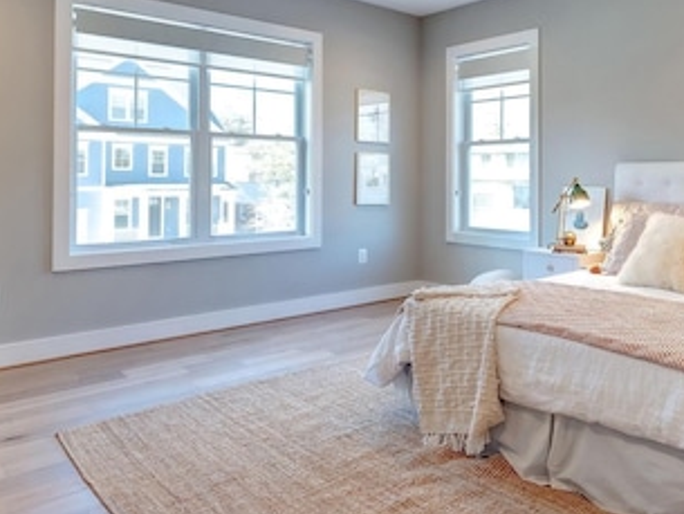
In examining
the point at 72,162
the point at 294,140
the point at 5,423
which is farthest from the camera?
the point at 294,140

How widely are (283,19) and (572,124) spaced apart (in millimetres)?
2480

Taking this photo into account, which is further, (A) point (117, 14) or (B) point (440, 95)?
(B) point (440, 95)

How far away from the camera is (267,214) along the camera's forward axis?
5041mm

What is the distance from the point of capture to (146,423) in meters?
3.07

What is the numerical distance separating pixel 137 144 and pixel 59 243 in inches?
32.7

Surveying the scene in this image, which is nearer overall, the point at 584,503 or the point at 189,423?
the point at 584,503

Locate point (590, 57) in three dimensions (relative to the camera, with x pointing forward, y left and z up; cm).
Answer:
(408, -187, 150)

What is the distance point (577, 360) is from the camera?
2109mm

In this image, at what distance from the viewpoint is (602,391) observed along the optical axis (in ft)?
6.62

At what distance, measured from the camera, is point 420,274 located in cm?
587

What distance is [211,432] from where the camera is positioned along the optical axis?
292 centimetres

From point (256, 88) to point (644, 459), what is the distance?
12.8 feet

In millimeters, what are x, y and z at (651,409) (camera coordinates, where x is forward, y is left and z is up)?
(1877, -1016, -493)

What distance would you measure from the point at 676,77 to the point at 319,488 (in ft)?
10.8

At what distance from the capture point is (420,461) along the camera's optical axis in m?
2.52

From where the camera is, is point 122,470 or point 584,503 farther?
point 122,470

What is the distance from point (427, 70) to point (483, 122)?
0.84m

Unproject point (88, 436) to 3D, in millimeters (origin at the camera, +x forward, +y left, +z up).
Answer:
(2950, 1088, -767)

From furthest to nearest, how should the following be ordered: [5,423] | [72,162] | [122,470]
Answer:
1. [72,162]
2. [5,423]
3. [122,470]

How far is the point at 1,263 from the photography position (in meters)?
3.95

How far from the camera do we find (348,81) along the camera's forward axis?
5172 millimetres

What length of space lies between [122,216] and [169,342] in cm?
94
